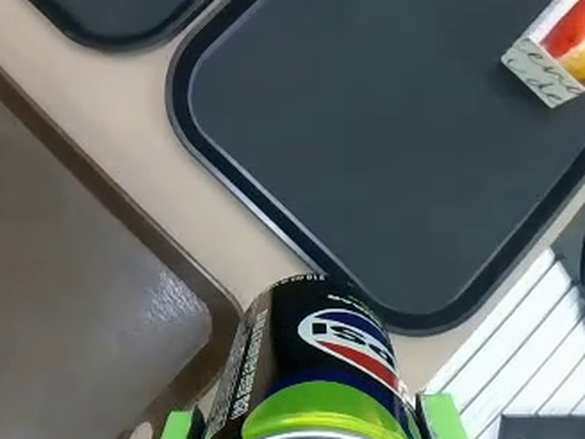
Input: So how much further back is the spot at pixel (95, 179) than the spot at pixel (239, 411), then? Reply in plain English.
Output: From the viewpoint, the spot at pixel (95, 179) is farther than the spot at pixel (239, 411) by approximately 29 cm.
Input: Distance between the spot at pixel (493, 261) and the spot at pixel (95, 179) please
Reply in plain English.
Output: The distance separating the spot at pixel (493, 261) and the spot at pixel (95, 179) is roughly 27 cm.
Input: For this image, is the spot at pixel (455, 88) less than 91 cm away from the camera? Answer yes or no.
Output: Yes.
Input: Based on this photo, what's the distance between the spot at pixel (412, 131) and the spot at pixel (455, 88)? Reply in plain English.
Output: The segment joining the spot at pixel (412, 131) and the spot at pixel (455, 88) has a length of 4 cm.
Input: How far is the spot at pixel (493, 261) from where the picture was taken? Reply in plain English.
Output: The spot at pixel (493, 261) is at a depth of 43 cm.
Input: Please compute the straight-line distance between the spot at pixel (43, 331) and the spot at pixel (354, 145). Reply in plain English.
Output: The Euclidean distance from the spot at pixel (43, 331) to the spot at pixel (354, 145) measures 24 cm.
Input: What distance separates the spot at pixel (354, 145) from the camera? Reply in plain English.
Output: From where the picture was taken, the spot at pixel (354, 145) is about 43 cm away.
